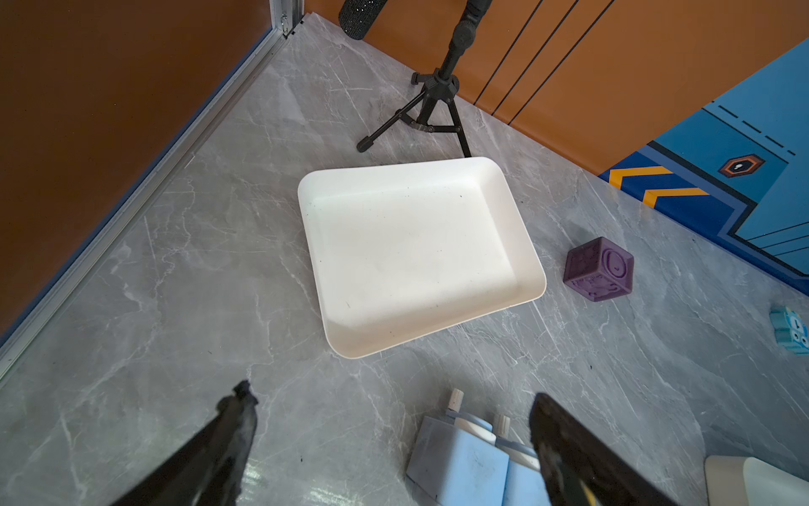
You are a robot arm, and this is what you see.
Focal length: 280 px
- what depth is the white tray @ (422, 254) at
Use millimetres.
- Maybe 357 millimetres.
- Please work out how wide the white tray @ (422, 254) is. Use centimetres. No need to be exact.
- 19 centimetres
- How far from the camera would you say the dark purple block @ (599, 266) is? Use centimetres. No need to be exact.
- Somewhere near 37 centimetres.
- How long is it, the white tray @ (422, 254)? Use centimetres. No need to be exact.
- About 27 centimetres, I think.
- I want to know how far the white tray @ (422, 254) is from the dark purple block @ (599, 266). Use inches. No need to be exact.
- It comes to 9 inches.
